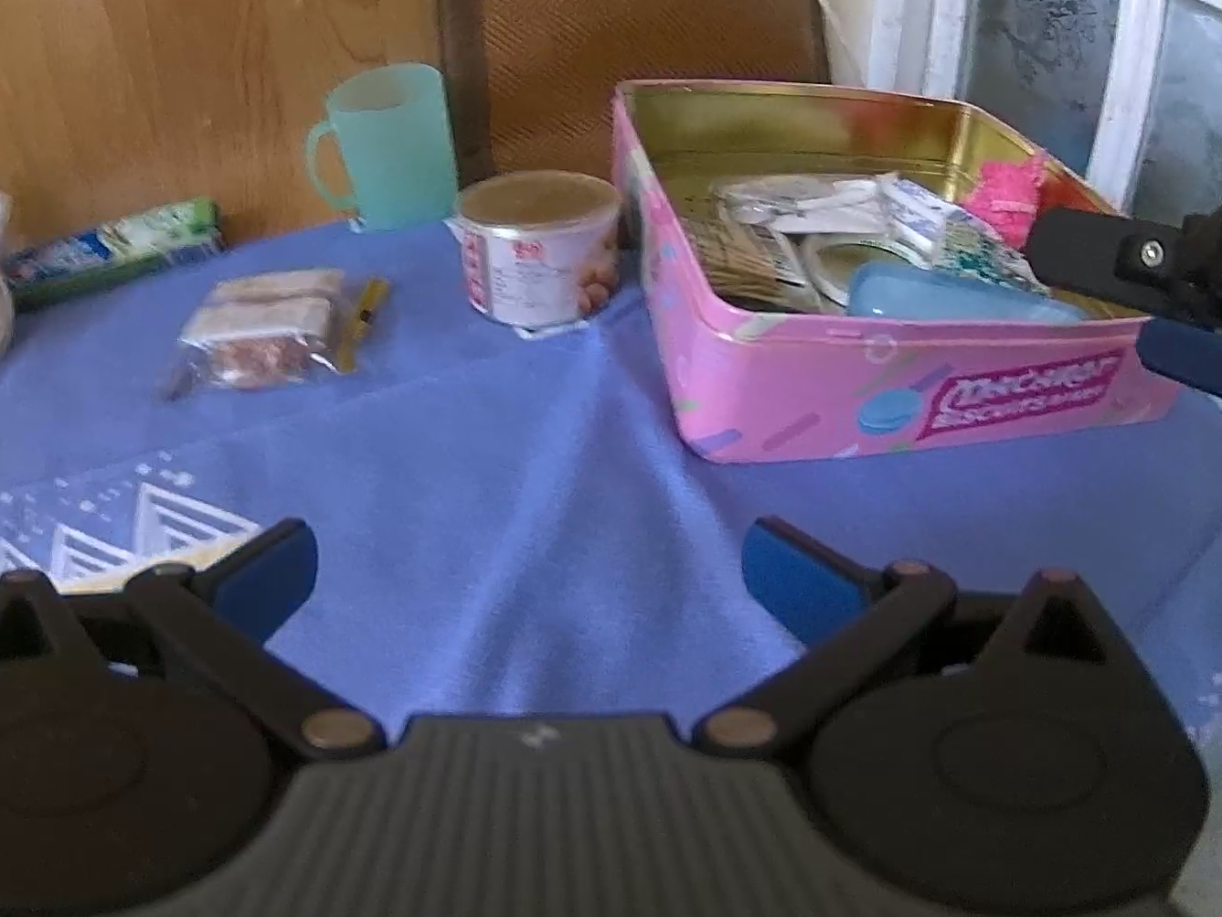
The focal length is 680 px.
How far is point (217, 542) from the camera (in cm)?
23.4
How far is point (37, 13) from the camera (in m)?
0.350
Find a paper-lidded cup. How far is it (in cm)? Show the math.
Location: (539, 258)
Edge pixels: (461, 251), (616, 251)
Apparent size = 616 − 461 = 155 px
True size ≈ 7.7 cm
Depth = focal length × true size / apparent size = 680 × 7.7 / 155 = 33.8 cm
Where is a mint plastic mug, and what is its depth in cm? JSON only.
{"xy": [386, 143], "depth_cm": 42.0}
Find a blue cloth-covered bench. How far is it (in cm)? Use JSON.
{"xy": [486, 470], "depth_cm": 25.8}
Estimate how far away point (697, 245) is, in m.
0.334
